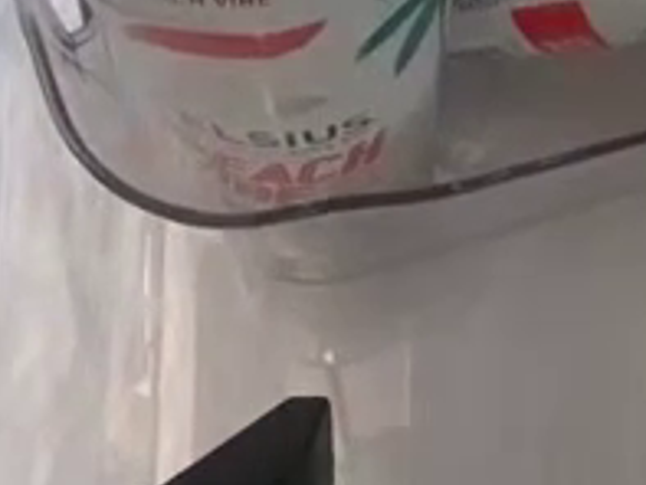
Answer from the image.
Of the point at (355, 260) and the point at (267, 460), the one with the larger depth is the point at (355, 260).
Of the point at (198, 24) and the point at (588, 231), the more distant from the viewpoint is the point at (588, 231).
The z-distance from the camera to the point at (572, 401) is 0.265 m.
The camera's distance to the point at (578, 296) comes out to 0.271 m.
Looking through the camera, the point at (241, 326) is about 0.275 m away.
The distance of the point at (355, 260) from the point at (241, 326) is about 0.034 m.
